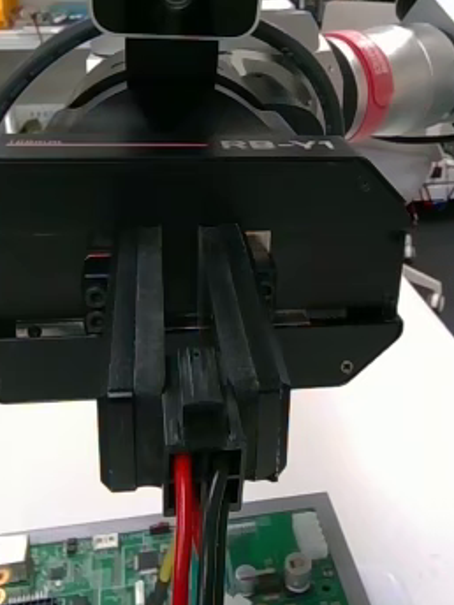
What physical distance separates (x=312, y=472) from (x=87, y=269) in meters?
0.490

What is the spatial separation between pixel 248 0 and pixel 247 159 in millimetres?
42

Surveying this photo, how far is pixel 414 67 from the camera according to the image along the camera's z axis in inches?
14.80

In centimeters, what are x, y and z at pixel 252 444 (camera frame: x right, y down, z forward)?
(0.4, 2.3, 11.8)

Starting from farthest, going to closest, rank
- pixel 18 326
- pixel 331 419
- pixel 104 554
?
1. pixel 331 419
2. pixel 104 554
3. pixel 18 326

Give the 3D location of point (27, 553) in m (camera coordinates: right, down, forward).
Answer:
(-0.095, 0.119, 0.354)

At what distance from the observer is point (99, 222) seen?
16.8 cm

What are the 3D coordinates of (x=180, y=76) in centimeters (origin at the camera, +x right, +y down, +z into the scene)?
(-1.4, -6.7, 19.9)

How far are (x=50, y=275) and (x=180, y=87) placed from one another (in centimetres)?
7.0

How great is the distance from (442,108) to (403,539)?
13.35 inches

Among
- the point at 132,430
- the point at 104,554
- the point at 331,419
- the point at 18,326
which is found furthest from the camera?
the point at 331,419

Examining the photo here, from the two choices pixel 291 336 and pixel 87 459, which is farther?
pixel 87 459

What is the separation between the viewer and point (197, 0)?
165mm

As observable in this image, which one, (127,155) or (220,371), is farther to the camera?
(127,155)

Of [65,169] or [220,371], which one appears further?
[65,169]

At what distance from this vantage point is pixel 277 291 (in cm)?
17.9

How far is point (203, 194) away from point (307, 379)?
58 millimetres

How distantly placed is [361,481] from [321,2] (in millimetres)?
2307

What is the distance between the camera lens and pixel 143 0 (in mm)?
164

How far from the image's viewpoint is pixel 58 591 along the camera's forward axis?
0.344 metres

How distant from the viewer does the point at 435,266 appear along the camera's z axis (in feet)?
8.649

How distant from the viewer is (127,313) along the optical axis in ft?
0.452

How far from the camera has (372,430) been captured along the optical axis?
0.675 meters
